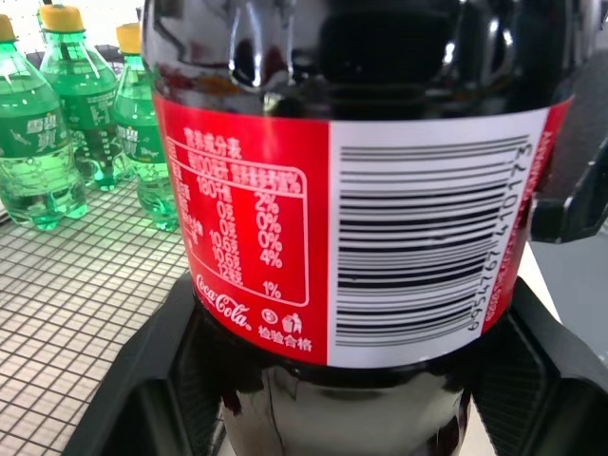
Checking: how far is point (44, 129) from my camera right now? [centimeters] Answer: Somewhere near 27.9 centimeters.
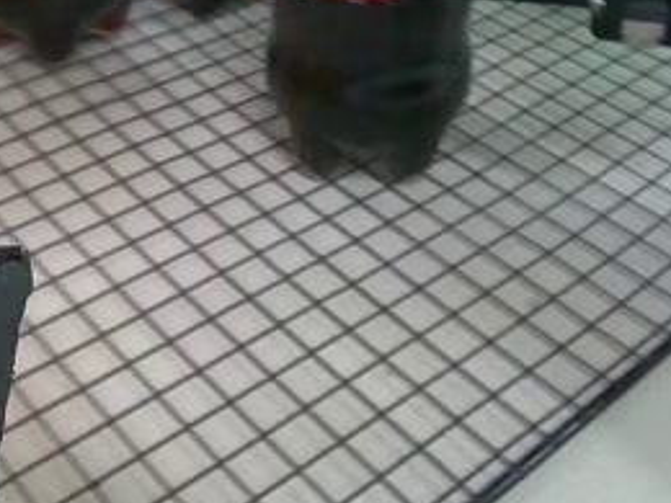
Checking: how far is point (571, 228) from my camera right now? [centimeters] Answer: Somewhere near 30.2 centimeters.
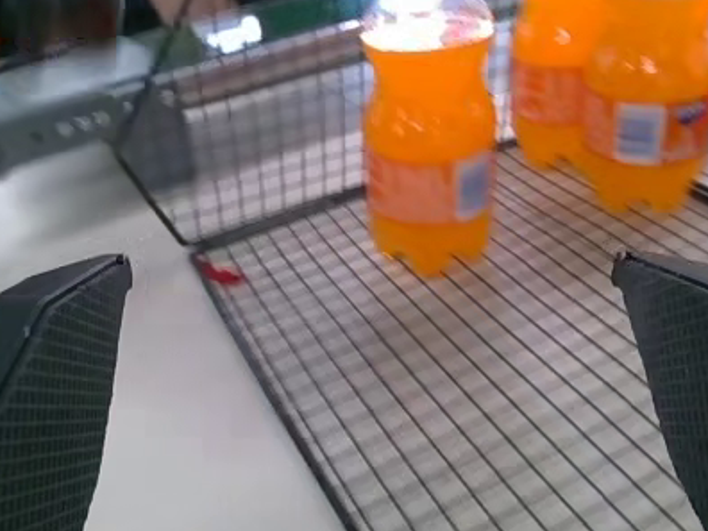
Checking: how far is point (674, 50) from my camera right now? [centimeters] Answer: Somewhere near 33.5 centimeters.
